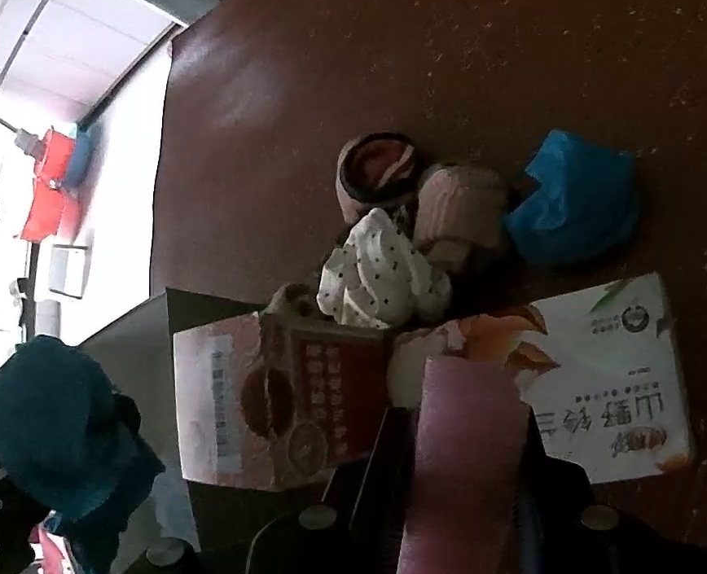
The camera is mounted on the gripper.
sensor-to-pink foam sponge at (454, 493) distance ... 4 inches
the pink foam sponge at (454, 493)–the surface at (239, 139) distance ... 18 inches
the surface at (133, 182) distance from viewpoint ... 72 inches
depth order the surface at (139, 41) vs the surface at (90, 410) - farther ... the surface at (139, 41)
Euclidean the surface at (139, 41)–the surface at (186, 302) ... 79 inches
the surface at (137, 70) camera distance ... 81 inches
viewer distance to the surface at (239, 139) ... 20 inches
